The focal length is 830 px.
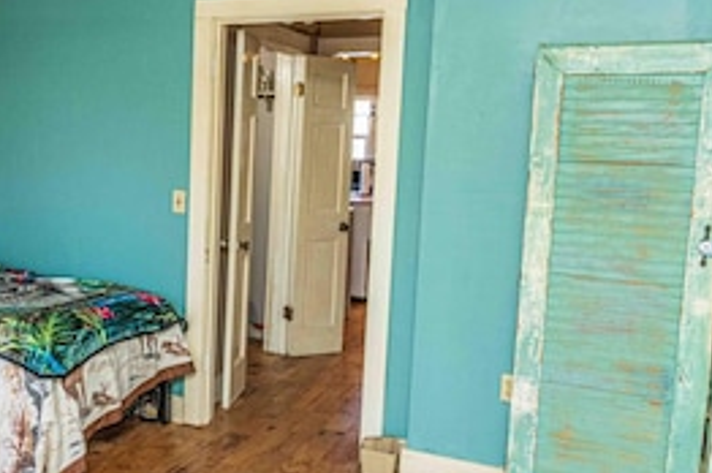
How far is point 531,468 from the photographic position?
3.24 metres

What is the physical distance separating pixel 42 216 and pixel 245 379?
162cm

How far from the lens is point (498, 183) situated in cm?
354

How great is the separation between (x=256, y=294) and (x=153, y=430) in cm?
212

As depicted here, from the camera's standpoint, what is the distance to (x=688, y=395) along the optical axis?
10.0 ft

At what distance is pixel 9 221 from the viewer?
4497mm

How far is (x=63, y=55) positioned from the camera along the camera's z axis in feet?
14.1

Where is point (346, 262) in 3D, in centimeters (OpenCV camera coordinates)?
(-12, 19, 631)

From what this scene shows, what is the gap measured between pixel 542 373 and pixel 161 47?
2.38 meters

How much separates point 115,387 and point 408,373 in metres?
1.34

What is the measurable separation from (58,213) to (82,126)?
516 millimetres

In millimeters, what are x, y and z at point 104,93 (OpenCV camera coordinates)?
(-1354, -766, 4249)

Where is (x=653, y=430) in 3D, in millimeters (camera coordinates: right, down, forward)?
(979, 666, 3108)

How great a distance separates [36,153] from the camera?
4412 millimetres

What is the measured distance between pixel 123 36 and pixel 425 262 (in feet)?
6.41

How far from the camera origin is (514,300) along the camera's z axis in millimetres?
3552

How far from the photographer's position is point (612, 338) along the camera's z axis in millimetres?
3128

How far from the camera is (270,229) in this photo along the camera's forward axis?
19.4 feet
